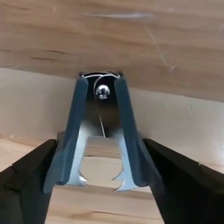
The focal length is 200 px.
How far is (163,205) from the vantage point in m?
0.087

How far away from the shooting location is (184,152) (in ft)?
0.366

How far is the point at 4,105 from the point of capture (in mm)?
91

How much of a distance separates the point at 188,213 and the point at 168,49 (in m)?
0.057

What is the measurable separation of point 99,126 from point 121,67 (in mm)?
26

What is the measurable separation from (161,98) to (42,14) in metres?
0.055

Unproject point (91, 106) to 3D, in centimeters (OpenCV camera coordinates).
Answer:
(-0.8, -0.2, 8.2)

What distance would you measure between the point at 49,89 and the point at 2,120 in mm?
38

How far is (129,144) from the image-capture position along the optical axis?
3.16 inches

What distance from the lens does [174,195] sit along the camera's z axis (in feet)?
0.260

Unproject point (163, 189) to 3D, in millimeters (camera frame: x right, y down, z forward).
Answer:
(20, 31, 85)

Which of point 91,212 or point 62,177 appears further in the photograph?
point 91,212

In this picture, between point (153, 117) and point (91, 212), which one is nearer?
point (153, 117)

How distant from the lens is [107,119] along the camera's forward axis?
0.084 metres

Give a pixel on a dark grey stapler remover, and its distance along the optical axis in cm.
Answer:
(99, 118), 8.4 cm

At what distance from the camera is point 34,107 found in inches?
3.56

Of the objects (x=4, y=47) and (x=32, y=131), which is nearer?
(x=4, y=47)

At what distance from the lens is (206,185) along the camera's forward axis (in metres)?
0.065
